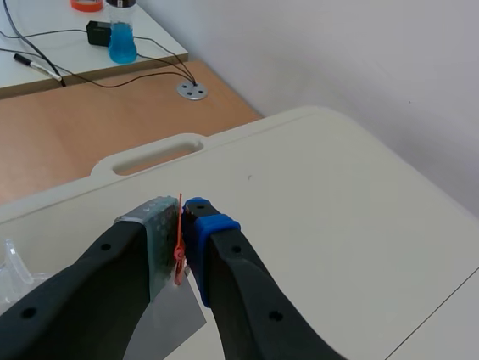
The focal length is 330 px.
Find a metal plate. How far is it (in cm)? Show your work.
Pixel: (195, 92)
Edges: (176, 88), (206, 93)
Size in pixels = √((206 - 176)² + (93 - 88)²) = 30 px
Physical size ≈ 7.2 cm
Distance = focal length · physical size / size in pixels = 330 · 7.2 / 30 = 79.2 cm
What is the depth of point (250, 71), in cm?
76.3
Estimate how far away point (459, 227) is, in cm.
34.9
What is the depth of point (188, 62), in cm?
87.1
